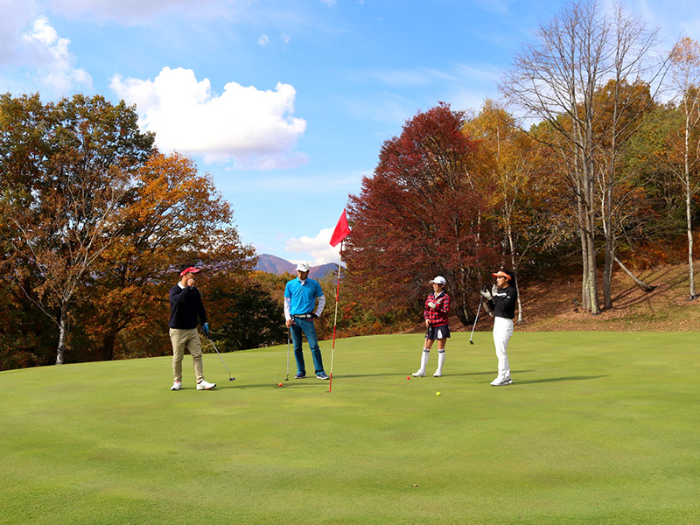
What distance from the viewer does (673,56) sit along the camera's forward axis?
3206cm

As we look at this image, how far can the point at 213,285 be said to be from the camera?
1374 inches

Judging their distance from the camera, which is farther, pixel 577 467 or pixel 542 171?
pixel 542 171

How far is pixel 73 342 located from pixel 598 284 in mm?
36269

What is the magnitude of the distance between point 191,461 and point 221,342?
3910 centimetres

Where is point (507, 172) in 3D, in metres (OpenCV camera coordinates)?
(10.50, -5.99, 37.16)

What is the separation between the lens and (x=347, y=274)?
4331 cm

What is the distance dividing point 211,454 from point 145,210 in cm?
2923

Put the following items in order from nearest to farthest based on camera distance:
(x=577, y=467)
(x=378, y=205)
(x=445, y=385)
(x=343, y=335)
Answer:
(x=577, y=467), (x=445, y=385), (x=378, y=205), (x=343, y=335)

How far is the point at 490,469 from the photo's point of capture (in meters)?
5.29

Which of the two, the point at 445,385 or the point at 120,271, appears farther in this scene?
the point at 120,271

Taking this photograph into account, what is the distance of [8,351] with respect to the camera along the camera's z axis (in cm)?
3219

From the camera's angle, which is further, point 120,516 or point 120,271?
point 120,271

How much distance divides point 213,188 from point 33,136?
10942 mm

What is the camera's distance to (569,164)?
34.1 metres

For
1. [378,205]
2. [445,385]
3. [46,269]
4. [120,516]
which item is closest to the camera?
[120,516]

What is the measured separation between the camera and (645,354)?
1538 centimetres

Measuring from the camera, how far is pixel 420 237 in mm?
35375

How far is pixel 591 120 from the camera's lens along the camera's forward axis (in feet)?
110

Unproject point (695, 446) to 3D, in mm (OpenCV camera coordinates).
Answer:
(3684, 1966, 5934)

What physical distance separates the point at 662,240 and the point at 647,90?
48.8ft

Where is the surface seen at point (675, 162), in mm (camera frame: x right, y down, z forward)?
(21175, -6526, 36219)

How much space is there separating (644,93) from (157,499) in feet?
171
